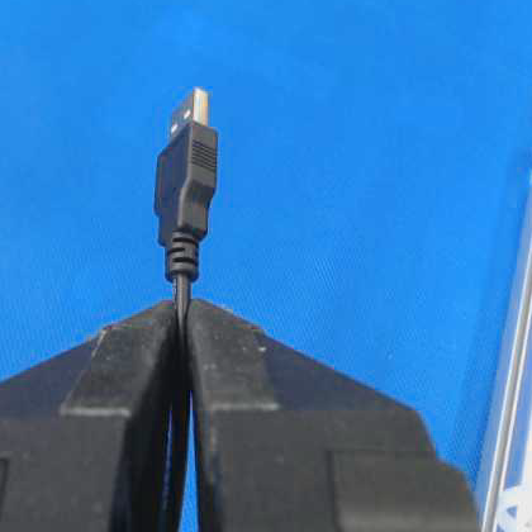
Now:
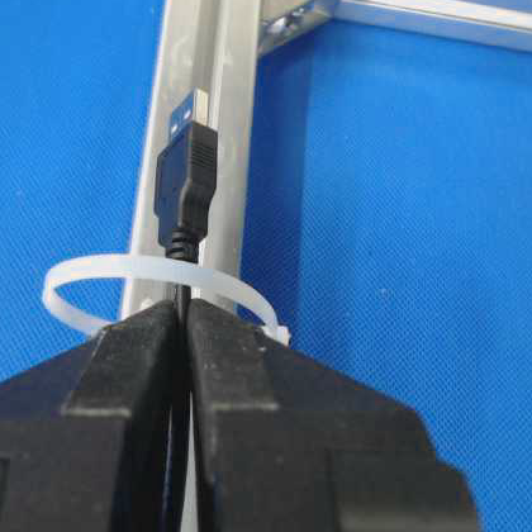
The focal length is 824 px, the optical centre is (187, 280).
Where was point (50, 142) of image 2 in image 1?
[419, 315]
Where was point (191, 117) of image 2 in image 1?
moved
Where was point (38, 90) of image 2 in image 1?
[412, 263]
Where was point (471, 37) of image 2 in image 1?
out of view
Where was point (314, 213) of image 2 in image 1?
out of view
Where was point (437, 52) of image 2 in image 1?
out of view
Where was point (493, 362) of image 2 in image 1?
out of view
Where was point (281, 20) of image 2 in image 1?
out of view
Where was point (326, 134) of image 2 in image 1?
out of view
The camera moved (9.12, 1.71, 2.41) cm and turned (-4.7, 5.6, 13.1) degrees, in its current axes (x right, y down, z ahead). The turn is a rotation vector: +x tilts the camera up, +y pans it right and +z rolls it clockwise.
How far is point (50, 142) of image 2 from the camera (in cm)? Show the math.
In image 1: (419, 315)
Lens distortion: small
With the camera's turn undone = (419, 315) rotated by (4.7, -5.6, -13.1) degrees = (329, 204)
Parallax in x = 329 - 50 = 279 px
Pixels from centre = 329 - 187 = 142 px
Depth = (focal length * move right - pixels from centre * move ahead) / parallax = (824 * 9.12 - 142 * 2.41) / 279 = (7514.88 - 342.22) / 279 = 7172.66 / 279 = 25.7 cm
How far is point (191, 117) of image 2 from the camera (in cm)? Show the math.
In image 1: it moved, so can't triangulate
Depth by eye ~ 15.4 cm
